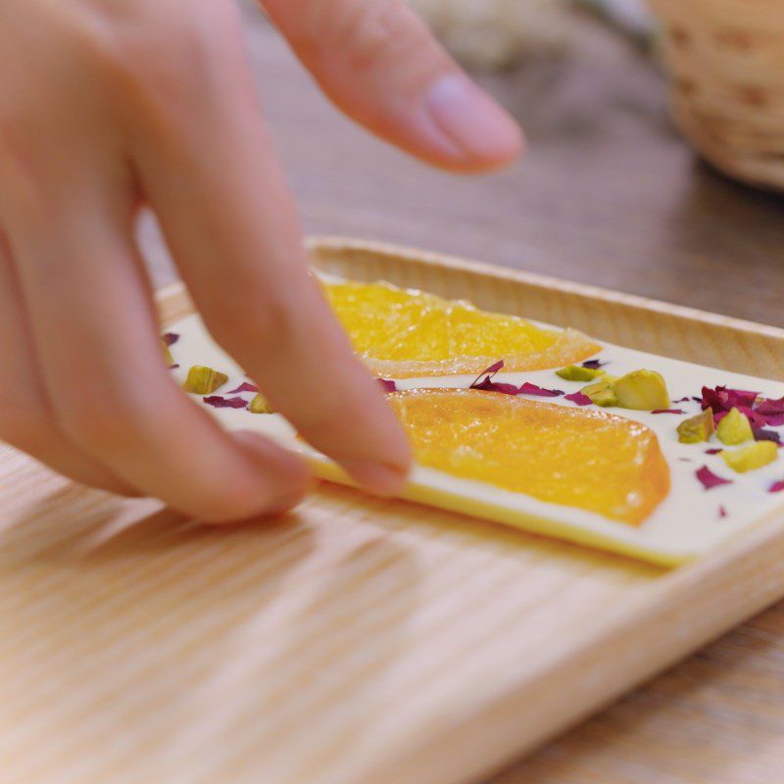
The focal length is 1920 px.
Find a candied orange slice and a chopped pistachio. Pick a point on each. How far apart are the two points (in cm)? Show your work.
Candied orange slice: at (538, 450), depth ~ 32.0 cm
Chopped pistachio: at (751, 456), depth ~ 31.4 cm
Offset in the image plane ~ 3.4 cm
Depth offset = 32.0 - 31.4 = 0.6 cm
Distance = sqrt(offset in the image plane**2 + depth offset**2) = sqrt(3.4**2 + 0.6**2) = 3.5 cm
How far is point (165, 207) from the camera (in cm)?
26.4
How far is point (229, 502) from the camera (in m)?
0.295
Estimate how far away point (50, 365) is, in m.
0.272
